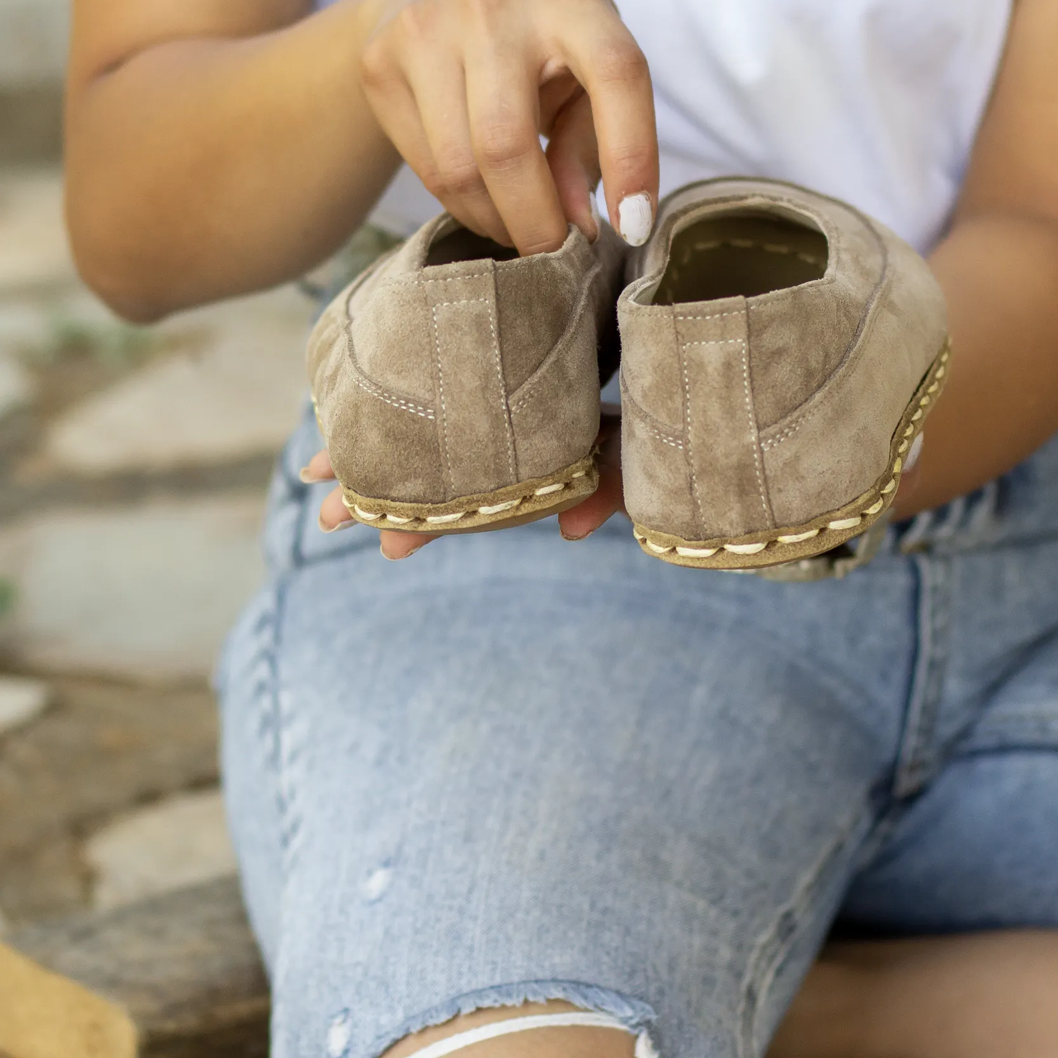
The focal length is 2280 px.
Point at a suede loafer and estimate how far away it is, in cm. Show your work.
Position in the image: (770, 372)
Endpoints: (728, 567), (808, 193)
Size in pixels = √((808 - 728)² + (567 - 193)²) = 382 px
Real size ≈ 11.0 cm
Distance from the camera = focal length × real size / size in pixels = 2280 × 11.0 / 382 = 65.7 cm
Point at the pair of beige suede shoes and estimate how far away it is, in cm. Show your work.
Position in the image: (704, 376)
Endpoints: (313, 391), (943, 361)
Size in pixels = √((943 - 313)² + (391 - 361)²) = 631 px
Real size ≈ 18.4 cm
Distance from the camera = focal length × real size / size in pixels = 2280 × 18.4 / 631 = 66.5 cm
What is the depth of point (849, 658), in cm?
85.4
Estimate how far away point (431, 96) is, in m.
0.677
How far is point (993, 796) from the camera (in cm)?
85.6
